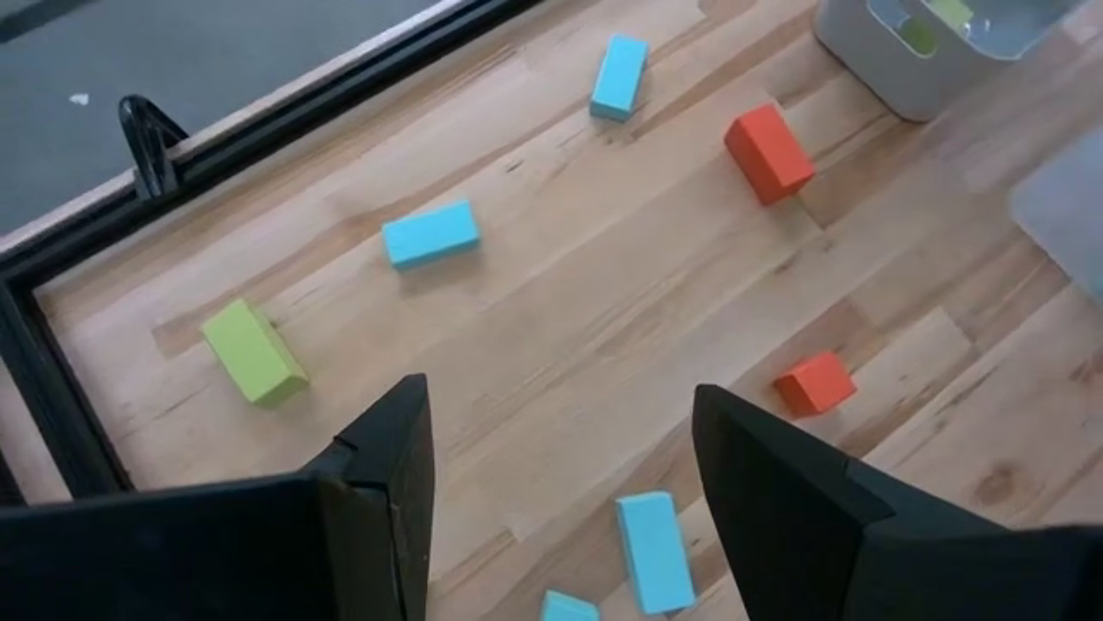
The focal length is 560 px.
[request] If the wrist camera were rolled a half turn about its viewing axis before the shot, which side of the blue bar located at [626, 57] would the cube located at [814, 387] appear on, left or right?
[reply] Left.
[request] Turn the picture a quarter turn clockwise: would the light blue block located at [648, 528] be above or below the lime green block located at [247, 344]?
[reply] Below.
[request] To move the cube located at [814, 387] toward the frame edge it is already nearest, should the wrist yaw right or left?
[reply] Left.
[request] If you number the objects in this photo along a horizontal line so that the lime green block located at [247, 344] gets a smaller number than the light blue block located at [648, 528], do you start counting from the left or right?
[reply] Left.
